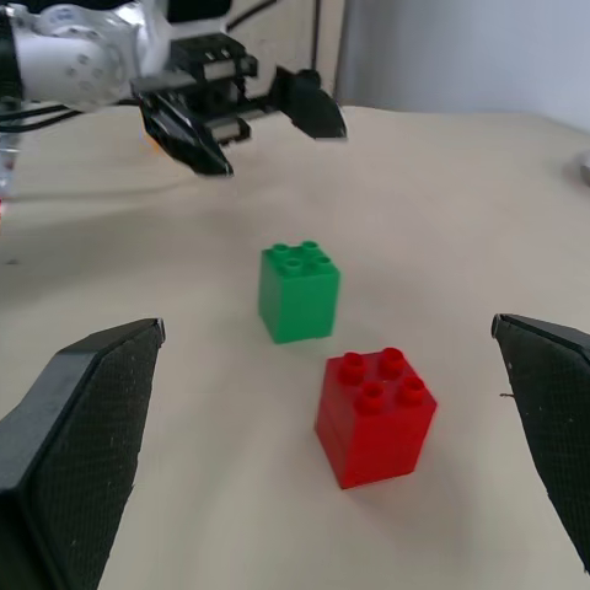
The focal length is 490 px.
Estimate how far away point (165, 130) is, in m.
0.29
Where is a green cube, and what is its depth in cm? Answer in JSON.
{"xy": [300, 279], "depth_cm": 23.7}
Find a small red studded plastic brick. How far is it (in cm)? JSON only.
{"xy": [377, 408], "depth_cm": 16.4}
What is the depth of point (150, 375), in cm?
9.7
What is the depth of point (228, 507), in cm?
17.5
